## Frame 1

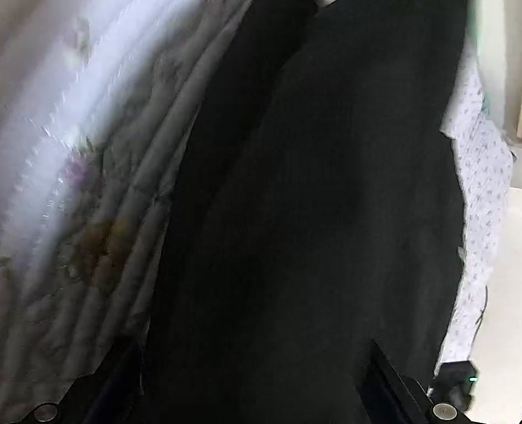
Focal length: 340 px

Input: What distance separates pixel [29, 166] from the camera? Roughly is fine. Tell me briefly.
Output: 7 centimeters, roughly.
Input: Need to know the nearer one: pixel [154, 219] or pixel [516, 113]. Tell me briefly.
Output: That would be pixel [154, 219].
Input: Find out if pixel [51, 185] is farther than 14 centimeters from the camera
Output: Nope
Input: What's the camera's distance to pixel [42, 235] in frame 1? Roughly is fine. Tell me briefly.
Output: Pixel [42, 235] in frame 1 sits about 7 centimeters away.
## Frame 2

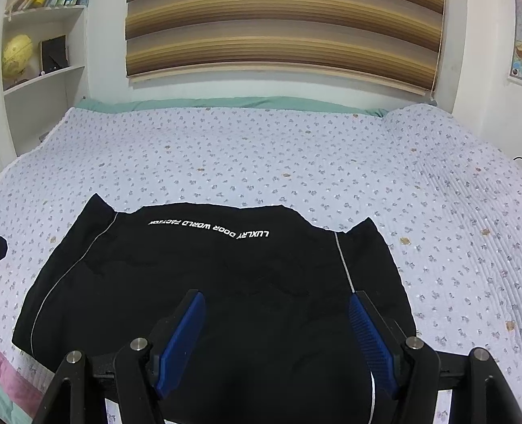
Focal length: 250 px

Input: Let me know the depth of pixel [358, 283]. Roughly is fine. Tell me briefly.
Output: 30 centimeters, roughly.
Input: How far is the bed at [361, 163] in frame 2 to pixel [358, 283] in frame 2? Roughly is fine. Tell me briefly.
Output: roughly 43 centimeters
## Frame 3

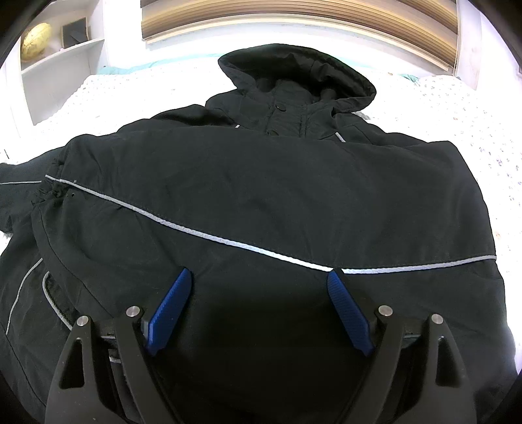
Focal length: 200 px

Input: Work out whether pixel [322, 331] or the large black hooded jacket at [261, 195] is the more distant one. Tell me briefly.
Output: The large black hooded jacket at [261, 195].
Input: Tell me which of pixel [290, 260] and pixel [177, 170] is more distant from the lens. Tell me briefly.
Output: Pixel [177, 170] is the farther one.
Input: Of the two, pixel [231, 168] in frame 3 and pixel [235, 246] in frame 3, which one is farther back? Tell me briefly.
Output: Pixel [231, 168] in frame 3 lies farther out.
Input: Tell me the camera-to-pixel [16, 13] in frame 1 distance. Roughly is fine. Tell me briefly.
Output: Roughly 5 centimeters.
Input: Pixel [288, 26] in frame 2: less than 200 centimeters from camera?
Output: Yep
